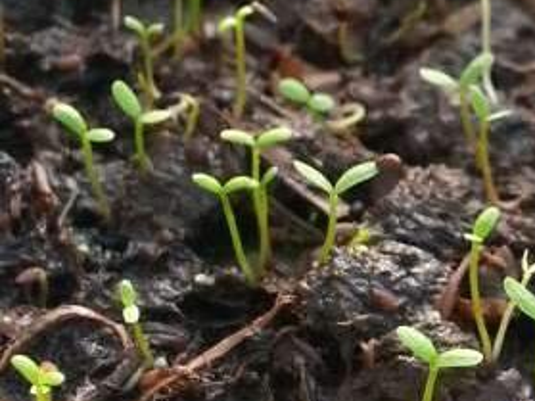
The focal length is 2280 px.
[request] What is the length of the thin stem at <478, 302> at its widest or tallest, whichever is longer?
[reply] About 1.7 cm.
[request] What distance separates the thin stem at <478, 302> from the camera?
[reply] 34.7 cm, roughly.
